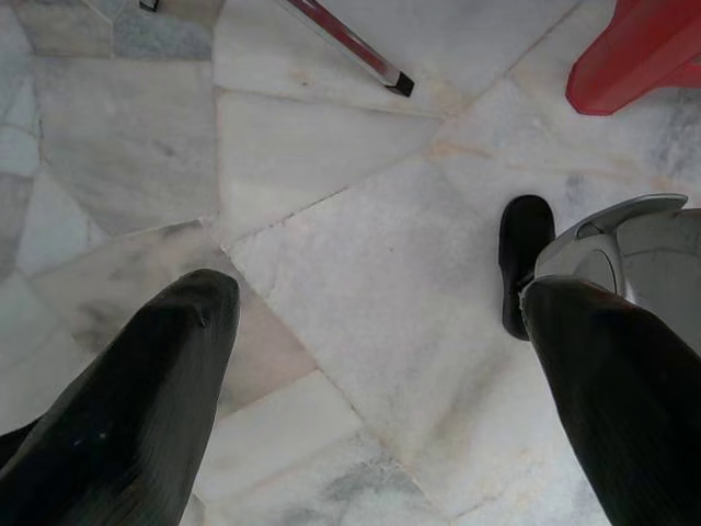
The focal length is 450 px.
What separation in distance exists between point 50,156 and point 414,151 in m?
0.595

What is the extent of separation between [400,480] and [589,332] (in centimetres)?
66.2

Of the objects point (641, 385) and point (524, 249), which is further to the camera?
point (524, 249)

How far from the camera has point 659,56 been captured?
42.2cm

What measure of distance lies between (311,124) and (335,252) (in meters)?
0.190

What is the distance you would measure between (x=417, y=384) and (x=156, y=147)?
541 mm

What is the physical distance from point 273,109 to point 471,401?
51.5 cm

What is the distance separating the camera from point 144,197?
699mm

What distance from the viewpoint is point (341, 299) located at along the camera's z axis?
656mm

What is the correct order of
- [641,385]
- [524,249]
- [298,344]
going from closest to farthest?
1. [641,385]
2. [524,249]
3. [298,344]

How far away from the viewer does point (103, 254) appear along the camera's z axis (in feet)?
2.360

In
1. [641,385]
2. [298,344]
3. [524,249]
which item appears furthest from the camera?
[298,344]

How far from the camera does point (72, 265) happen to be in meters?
0.731

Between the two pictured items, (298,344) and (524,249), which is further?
(298,344)

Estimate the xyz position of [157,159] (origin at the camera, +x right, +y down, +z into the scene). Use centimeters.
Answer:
(-31.0, -16.2, 69.1)

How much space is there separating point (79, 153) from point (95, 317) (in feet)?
0.881

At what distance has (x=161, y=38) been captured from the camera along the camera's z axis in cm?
67.7

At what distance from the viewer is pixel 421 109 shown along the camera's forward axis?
61.7 centimetres

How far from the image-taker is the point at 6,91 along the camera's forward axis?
0.732 m

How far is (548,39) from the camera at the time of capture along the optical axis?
0.586 metres

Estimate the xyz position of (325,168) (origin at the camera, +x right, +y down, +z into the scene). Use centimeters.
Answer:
(-4.2, -13.8, 64.6)

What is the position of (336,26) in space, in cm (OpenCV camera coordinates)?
(-1.9, -25.2, 47.0)

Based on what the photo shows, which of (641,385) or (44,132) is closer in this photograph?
(641,385)
